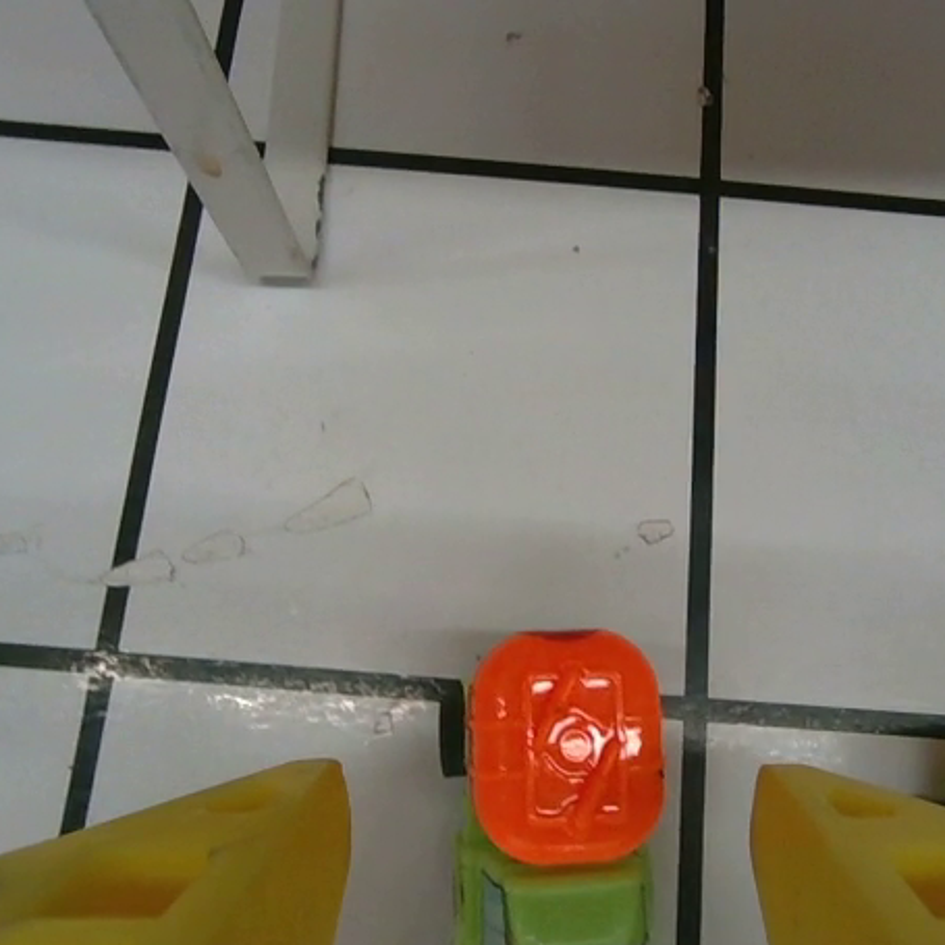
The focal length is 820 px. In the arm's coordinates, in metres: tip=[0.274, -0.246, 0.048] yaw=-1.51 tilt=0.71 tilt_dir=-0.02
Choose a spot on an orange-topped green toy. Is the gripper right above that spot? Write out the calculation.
Orange-topped green toy: at (565, 748)
Spot straight below the gripper: (545, 795)
Error right in the image ≈ 0.002 m
Error up in the image ≈ 0.005 m
Image right, in the arm's axes = (cos(yaw), sin(yaw)) = (cos(-1.51), sin(-1.51)) = (0.061, -0.998)
Image up, in the arm's axes = (-sin(yaw), cos(yaw)) = (0.998, 0.061)
Move = error right · image right + error up · image up = 0.002 · (0.061, -0.998) + 0.005 · (0.998, 0.061) = (0.005, -0.002) m
New position = tip + move = (0.274, -0.246) + (0.005, -0.002) = (0.279, -0.248) m
Length of the move = √(0.005² + (-0.002)²) = 0.005 m
Lined up (within 0.02 m)? 0.005 < 0.02, so yes
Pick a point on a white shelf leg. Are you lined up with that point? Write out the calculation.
White shelf leg: at (221, 136)
Spot straight below the gripper: (545, 795)
Error right in the image ≈ -0.046 m
Error up in the image ≈ 0.087 m
Image right, in the arm's axes = (cos(yaw), sin(yaw)) = (cos(-1.51), sin(-1.51)) = (0.061, -0.998)
Image up, in the arm's axes = (-sin(yaw), cos(yaw)) = (0.998, 0.061)
Move = error right · image right + error up · image up = -0.046 · (0.061, -0.998) + 0.087 · (0.998, 0.061) = (0.084, 0.051) m
New position = tip + move = (0.274, -0.246) + (0.084, 0.051) = (0.358, -0.195) m
Length of the move = √(0.084² + 0.051²) = 0.098 m
Lined up (within 0.02 m)? 0.098 ≥ 0.02, so no
